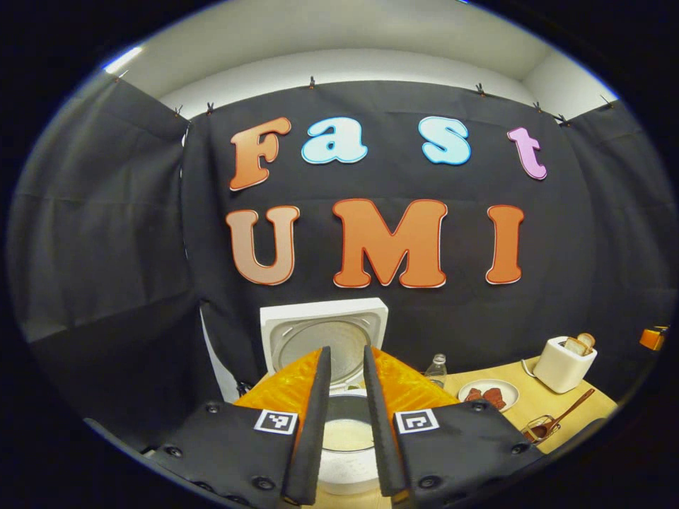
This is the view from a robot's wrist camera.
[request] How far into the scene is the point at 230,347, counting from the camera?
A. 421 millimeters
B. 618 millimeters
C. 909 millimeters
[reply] C. 909 millimeters
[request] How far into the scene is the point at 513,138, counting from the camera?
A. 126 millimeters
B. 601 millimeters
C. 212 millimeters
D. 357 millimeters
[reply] B. 601 millimeters
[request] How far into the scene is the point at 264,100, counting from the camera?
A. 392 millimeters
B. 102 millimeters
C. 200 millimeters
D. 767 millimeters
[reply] D. 767 millimeters
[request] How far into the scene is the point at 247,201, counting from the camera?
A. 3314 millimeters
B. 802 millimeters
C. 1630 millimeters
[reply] B. 802 millimeters
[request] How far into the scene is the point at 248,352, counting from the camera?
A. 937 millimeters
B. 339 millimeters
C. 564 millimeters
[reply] A. 937 millimeters
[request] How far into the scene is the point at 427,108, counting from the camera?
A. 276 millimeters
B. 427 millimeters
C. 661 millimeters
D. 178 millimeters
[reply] C. 661 millimeters
